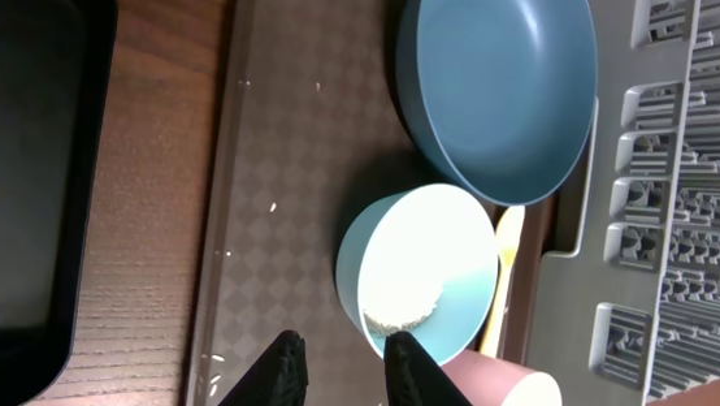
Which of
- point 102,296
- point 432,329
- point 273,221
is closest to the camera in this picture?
point 102,296

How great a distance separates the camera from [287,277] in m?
0.26

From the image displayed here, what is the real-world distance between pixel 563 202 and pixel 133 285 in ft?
1.23

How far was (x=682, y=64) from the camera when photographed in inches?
13.68

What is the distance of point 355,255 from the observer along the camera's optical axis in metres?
0.25

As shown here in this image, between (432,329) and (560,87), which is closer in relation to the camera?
(432,329)

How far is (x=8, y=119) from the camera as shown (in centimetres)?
17.9

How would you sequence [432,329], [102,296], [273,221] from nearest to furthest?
[102,296]
[273,221]
[432,329]

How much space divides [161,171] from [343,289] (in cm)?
12.5

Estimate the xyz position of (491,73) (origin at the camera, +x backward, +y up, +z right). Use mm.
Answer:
(-355, 107, 109)

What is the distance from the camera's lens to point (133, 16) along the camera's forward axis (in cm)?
20.6

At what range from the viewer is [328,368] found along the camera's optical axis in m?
0.28

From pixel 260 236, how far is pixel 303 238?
2.9cm

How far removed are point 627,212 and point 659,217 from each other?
2.5 centimetres

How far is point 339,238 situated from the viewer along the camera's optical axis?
0.929 feet

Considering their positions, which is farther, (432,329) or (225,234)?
(432,329)

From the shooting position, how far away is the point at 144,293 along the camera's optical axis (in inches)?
8.57

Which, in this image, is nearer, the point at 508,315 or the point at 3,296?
the point at 3,296

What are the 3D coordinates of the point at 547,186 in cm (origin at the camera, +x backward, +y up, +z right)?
(-33.6, 1.3, 14.6)

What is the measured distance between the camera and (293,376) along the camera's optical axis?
79 mm

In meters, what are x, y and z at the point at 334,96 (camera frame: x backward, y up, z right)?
(-0.274, 0.069, -0.017)

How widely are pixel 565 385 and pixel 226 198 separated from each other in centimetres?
34.4

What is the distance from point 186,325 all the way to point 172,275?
0.03 meters
